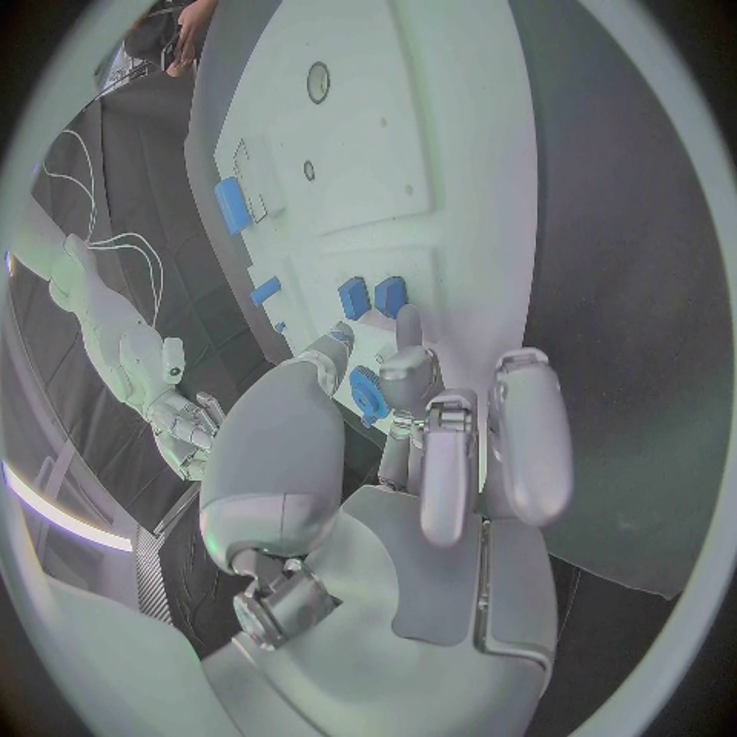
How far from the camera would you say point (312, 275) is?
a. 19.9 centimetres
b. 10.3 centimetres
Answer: a.
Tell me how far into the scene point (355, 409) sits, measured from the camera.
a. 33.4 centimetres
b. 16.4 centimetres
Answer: a.
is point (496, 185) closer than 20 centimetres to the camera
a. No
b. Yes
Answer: b.
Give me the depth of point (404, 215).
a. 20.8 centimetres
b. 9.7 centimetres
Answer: b.
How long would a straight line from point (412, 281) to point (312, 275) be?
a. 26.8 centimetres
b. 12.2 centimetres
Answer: b.
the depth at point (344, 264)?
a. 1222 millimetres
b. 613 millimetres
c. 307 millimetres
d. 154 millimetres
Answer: d.
